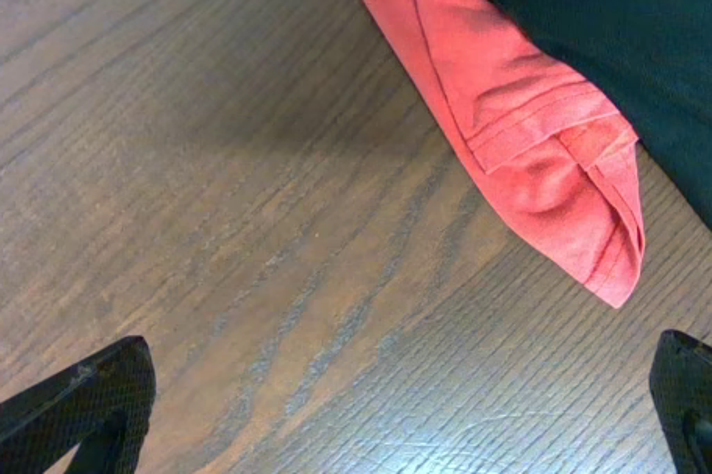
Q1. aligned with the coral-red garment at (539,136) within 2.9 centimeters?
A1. No

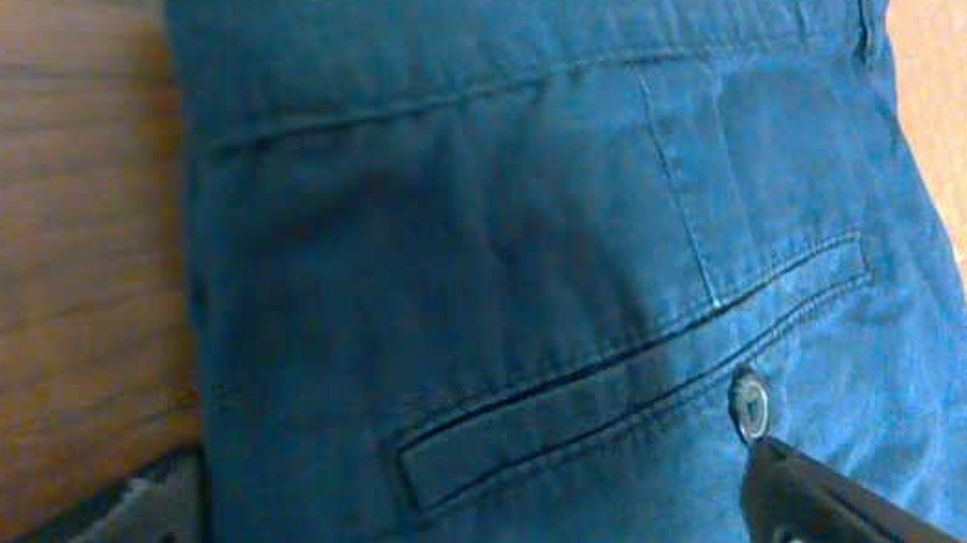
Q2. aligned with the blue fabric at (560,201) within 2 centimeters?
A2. No

